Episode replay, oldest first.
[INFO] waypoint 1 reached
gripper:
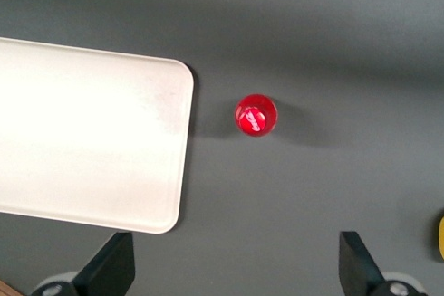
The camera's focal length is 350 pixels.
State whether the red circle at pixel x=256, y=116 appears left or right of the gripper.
right
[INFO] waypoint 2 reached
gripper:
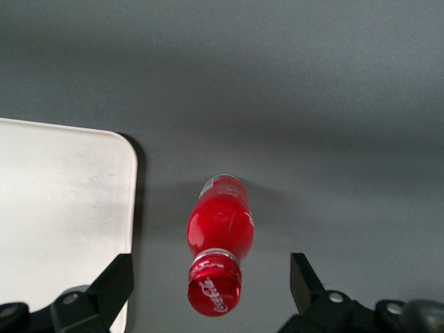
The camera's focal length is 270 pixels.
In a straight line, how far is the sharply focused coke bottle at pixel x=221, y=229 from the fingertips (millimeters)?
22
